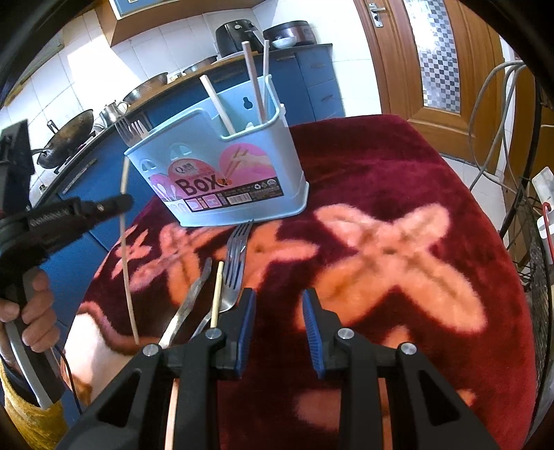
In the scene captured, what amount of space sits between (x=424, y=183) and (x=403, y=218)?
71 millimetres

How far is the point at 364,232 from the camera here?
6.94 inches

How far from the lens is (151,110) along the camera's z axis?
514mm

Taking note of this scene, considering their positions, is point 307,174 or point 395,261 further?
point 307,174

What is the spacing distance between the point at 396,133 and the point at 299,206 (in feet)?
0.785

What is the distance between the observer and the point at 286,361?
123 millimetres

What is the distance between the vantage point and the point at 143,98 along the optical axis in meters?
0.469

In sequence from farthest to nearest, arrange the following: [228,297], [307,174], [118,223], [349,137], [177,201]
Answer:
1. [118,223]
2. [349,137]
3. [307,174]
4. [177,201]
5. [228,297]

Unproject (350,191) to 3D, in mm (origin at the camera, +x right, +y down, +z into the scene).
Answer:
(81, -55, 224)

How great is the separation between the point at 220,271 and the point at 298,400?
0.126 meters

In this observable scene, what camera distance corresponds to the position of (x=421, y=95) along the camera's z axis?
2.771ft

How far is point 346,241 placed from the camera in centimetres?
17.5

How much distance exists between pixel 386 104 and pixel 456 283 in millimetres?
1458

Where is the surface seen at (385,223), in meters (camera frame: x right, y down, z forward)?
(0.098, -0.016, 0.176)

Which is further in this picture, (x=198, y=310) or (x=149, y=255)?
(x=149, y=255)

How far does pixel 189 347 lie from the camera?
68 millimetres

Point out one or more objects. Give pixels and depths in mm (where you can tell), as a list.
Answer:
- small kettle (113, 109)
- black wok (66, 138)
- black air fryer (235, 35)
- fuzzy dark red cloth (398, 194): 197 mm

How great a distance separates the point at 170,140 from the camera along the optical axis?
0.562 feet
